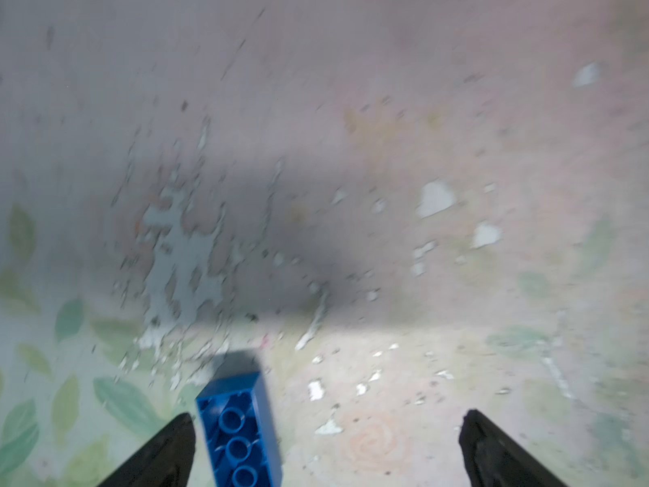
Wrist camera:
The lateral correction needed for the loose blue brick at pixel (242, 430) is to the left.
Viewed through the wrist-mounted camera, the loose blue brick at pixel (242, 430) is displaced vertically from the gripper's boresight by 6 cm down.
From the viewpoint of this photo, the loose blue brick at pixel (242, 430) is 15 cm away.
